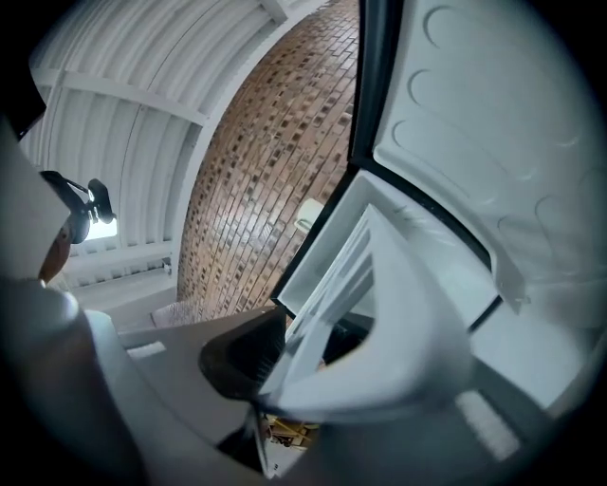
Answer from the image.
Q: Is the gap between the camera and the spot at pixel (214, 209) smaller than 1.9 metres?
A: Yes
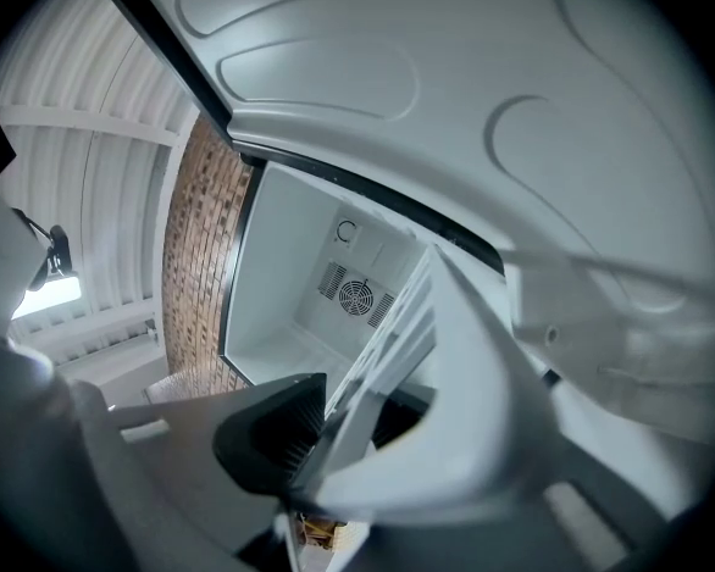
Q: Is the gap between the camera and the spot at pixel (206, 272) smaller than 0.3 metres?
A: No
